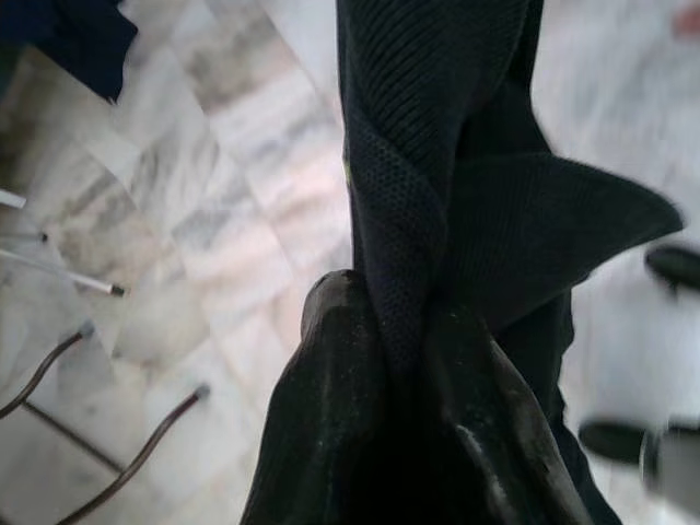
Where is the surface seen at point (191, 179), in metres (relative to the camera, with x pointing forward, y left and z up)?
(1.149, 0.425, 0.206)

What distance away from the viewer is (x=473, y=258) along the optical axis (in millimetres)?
96

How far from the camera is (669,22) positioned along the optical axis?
2.739 ft

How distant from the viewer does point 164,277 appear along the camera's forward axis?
1103 mm

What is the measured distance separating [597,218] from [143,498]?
1.14 metres

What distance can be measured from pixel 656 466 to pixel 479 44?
50.0 centimetres

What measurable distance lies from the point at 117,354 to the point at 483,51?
48.46 inches

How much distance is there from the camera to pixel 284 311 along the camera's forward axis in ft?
3.11

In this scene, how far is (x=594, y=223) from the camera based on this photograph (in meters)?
0.10

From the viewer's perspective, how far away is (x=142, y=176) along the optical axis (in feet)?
4.02

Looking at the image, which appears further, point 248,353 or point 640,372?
point 248,353

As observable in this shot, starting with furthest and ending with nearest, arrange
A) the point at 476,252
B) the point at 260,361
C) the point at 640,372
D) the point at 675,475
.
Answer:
the point at 260,361, the point at 640,372, the point at 675,475, the point at 476,252

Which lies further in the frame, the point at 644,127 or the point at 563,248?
the point at 644,127

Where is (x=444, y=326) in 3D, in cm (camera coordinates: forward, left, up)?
(6.5, -1.3, -1.0)

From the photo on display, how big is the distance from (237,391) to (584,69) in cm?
96.4

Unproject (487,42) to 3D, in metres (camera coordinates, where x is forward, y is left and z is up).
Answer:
(0.074, -0.022, 0.037)

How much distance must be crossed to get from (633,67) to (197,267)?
101.8 cm

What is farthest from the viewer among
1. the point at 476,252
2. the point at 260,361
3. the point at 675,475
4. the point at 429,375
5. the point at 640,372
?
the point at 260,361

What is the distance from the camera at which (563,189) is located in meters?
0.10

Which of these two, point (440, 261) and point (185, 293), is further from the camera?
point (185, 293)

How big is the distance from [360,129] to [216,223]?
3.515 feet

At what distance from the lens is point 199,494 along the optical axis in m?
0.91

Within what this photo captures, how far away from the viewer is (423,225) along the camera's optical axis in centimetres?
6.6
